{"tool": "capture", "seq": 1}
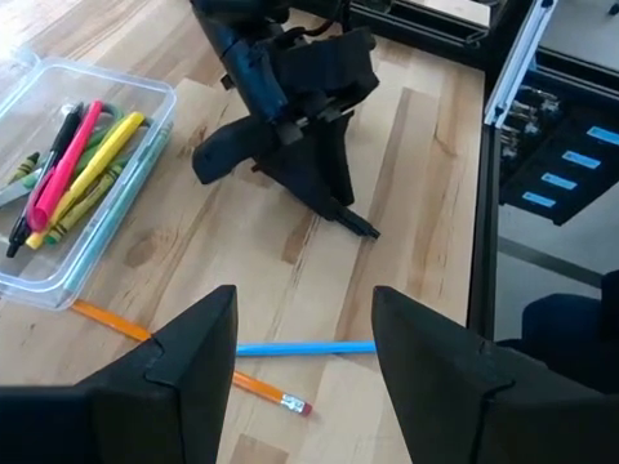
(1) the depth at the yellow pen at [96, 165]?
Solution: Roughly 12.2 in.
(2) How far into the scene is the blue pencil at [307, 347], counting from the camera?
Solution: Roughly 11.3 in.
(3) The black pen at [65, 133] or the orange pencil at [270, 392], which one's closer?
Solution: The orange pencil.
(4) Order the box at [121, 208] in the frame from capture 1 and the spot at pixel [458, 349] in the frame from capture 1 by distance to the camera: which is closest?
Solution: The spot at pixel [458, 349] in the frame from capture 1.
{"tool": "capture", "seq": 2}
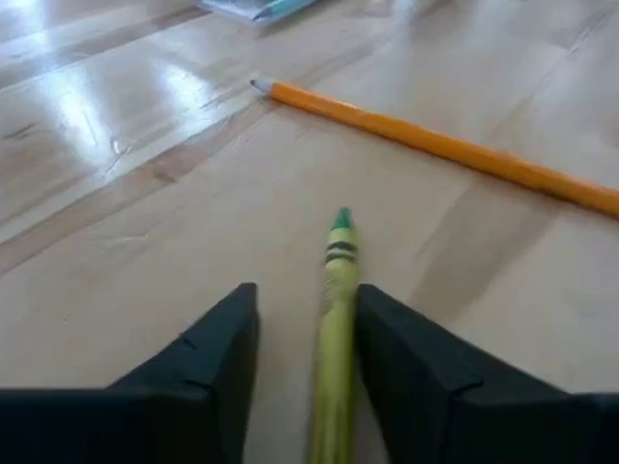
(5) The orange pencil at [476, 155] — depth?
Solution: Roughly 5.9 in.
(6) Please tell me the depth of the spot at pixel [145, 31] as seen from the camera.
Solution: Roughly 8.4 in.
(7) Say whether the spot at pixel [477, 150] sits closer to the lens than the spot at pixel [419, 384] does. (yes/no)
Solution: No.
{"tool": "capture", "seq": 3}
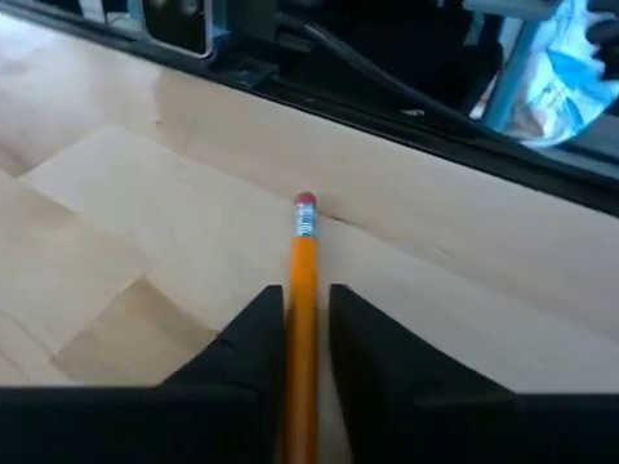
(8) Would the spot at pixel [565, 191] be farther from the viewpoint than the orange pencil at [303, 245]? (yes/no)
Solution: Yes.
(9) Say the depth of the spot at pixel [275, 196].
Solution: Roughly 4.6 in.
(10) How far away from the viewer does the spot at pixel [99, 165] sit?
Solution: Roughly 4.6 in.
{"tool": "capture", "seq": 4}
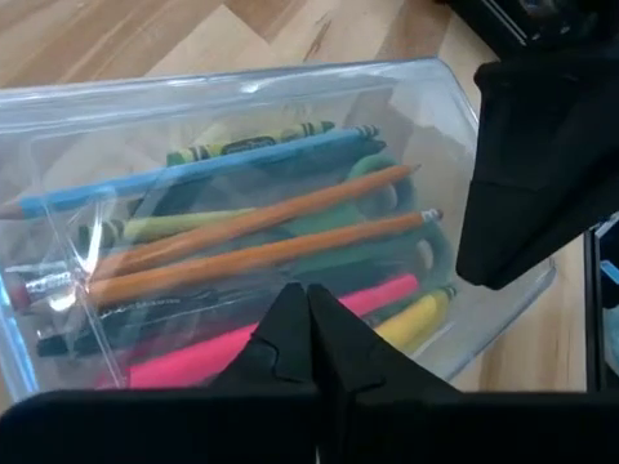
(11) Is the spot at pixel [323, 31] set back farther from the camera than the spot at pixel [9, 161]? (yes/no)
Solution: Yes.
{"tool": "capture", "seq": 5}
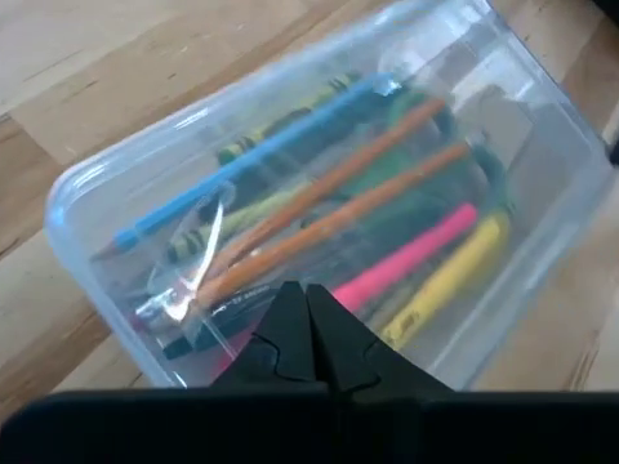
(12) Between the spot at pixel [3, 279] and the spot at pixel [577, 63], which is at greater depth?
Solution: The spot at pixel [577, 63].
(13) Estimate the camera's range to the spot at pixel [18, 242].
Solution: Roughly 4.7 in.
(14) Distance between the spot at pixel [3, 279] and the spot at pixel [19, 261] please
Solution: Roughly 0.3 in.
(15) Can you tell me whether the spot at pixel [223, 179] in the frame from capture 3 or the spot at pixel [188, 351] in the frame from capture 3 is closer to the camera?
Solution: The spot at pixel [188, 351] in the frame from capture 3.
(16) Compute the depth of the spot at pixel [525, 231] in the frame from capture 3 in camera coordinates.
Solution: Roughly 4.6 in.
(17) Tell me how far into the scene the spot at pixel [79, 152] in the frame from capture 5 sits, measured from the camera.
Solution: Roughly 5.2 in.
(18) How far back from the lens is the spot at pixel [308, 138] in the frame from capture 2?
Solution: Roughly 6.3 in.
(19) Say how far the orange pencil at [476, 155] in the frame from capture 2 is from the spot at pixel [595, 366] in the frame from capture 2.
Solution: Roughly 2.9 in.
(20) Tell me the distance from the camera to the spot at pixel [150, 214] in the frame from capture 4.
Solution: Roughly 5.5 in.
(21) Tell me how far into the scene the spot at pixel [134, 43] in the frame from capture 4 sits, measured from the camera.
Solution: Roughly 6.3 in.
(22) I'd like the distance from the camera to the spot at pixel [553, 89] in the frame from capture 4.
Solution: Roughly 5.8 in.
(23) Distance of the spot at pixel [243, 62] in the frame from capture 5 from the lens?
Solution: Roughly 6.7 in.
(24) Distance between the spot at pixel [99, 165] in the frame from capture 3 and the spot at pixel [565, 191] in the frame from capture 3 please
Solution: Roughly 5.4 in.
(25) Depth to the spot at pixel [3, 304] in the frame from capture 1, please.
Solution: Roughly 10.1 in.
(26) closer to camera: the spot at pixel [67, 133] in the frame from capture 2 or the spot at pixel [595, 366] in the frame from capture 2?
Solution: The spot at pixel [595, 366] in the frame from capture 2.
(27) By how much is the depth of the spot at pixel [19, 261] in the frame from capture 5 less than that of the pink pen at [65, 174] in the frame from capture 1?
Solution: 7.2 in.
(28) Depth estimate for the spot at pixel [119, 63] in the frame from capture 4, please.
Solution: Roughly 6.0 in.
